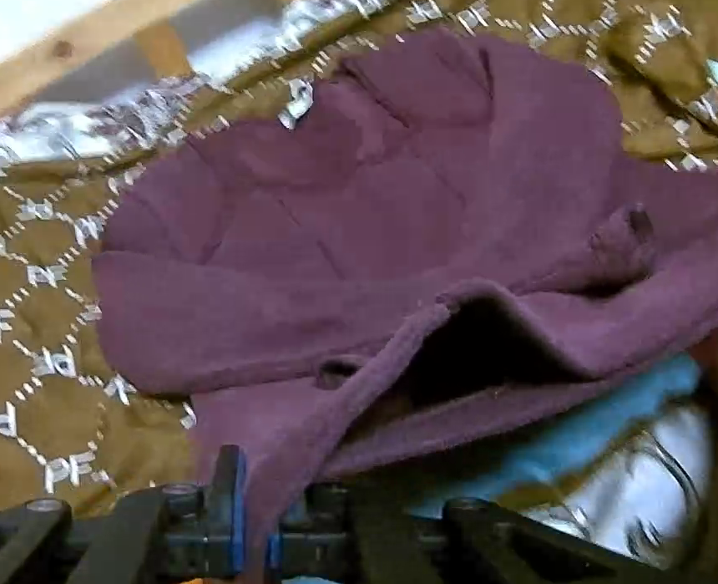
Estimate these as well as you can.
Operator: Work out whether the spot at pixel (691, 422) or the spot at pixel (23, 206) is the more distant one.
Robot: The spot at pixel (23, 206)
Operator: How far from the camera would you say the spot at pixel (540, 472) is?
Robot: Roughly 0.250 metres
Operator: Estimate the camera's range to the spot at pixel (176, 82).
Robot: Roughly 0.670 metres
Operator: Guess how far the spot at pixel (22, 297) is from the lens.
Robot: Roughly 0.442 metres
